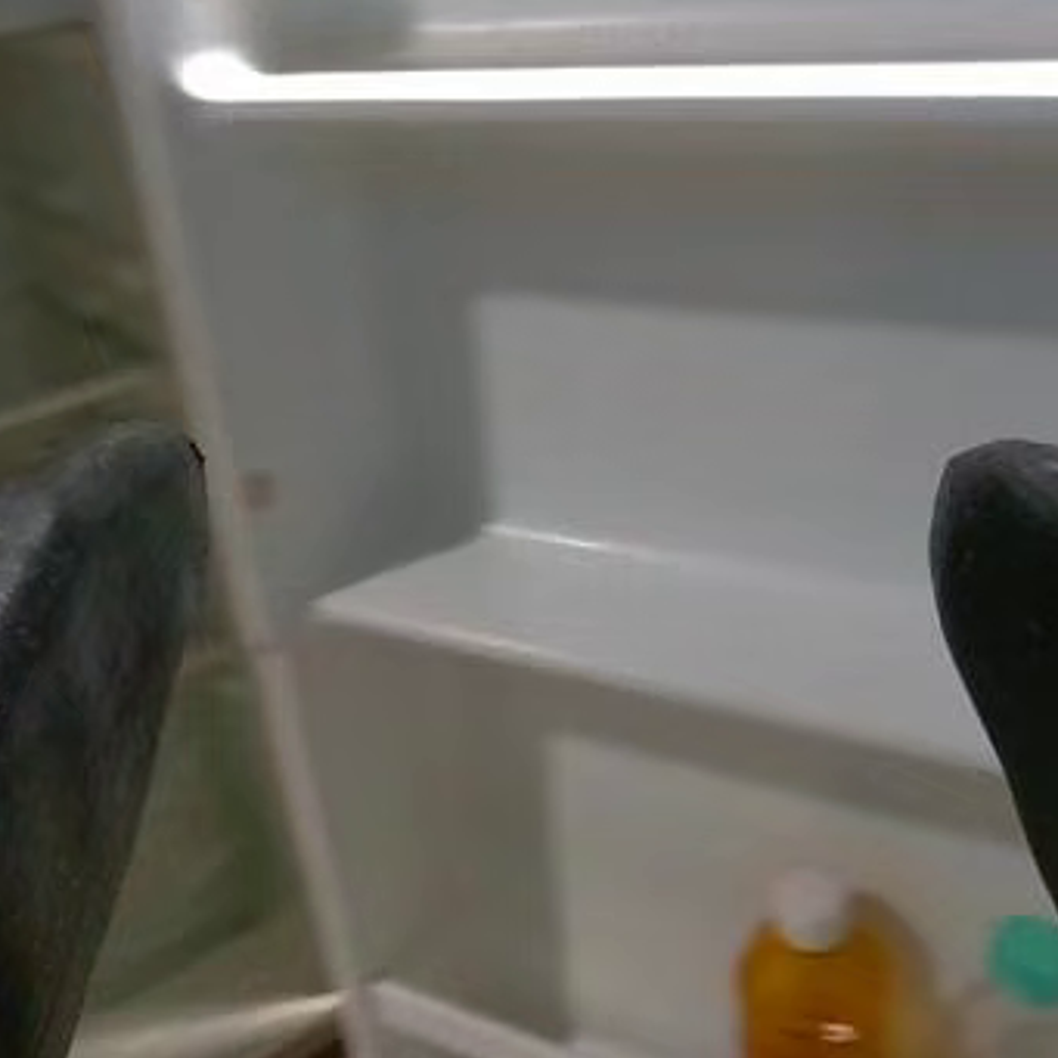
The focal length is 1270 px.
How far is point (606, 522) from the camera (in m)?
0.505
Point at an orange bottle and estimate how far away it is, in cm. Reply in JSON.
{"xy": [811, 1016], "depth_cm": 51.5}
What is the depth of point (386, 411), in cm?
51.0
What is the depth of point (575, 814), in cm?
59.2
